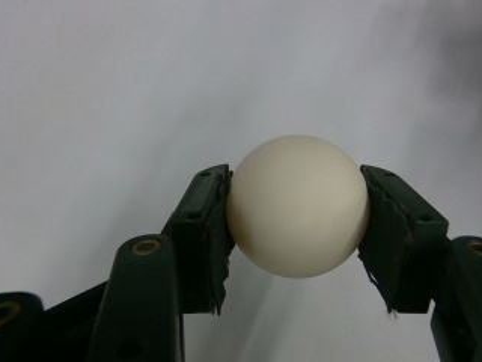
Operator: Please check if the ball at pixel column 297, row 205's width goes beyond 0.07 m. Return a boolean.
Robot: False
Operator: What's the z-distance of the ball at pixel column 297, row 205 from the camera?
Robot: 7.0 cm or so.
